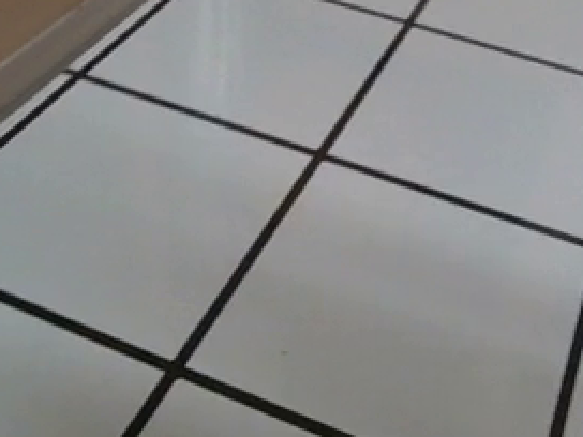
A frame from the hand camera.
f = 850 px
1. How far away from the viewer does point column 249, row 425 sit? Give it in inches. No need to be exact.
9
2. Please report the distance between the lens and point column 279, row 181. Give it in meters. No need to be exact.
0.29
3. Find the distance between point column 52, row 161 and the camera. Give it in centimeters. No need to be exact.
29
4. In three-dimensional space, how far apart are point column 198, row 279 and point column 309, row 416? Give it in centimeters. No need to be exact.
6
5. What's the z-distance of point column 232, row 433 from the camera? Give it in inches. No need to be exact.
9
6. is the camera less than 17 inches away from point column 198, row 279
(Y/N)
Y.
